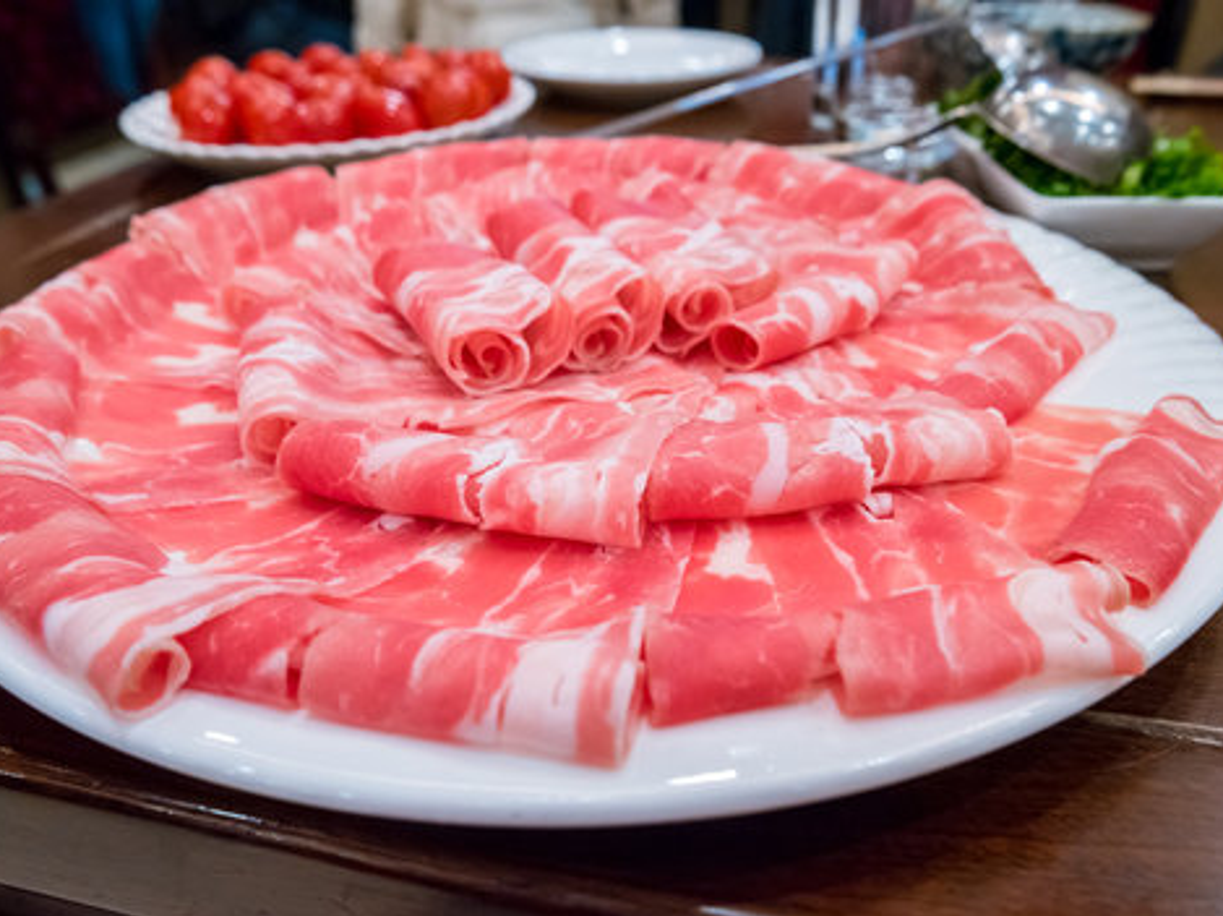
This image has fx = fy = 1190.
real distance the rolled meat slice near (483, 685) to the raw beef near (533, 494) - 59 mm
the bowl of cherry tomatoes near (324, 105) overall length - 206 mm
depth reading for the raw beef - 274 mm
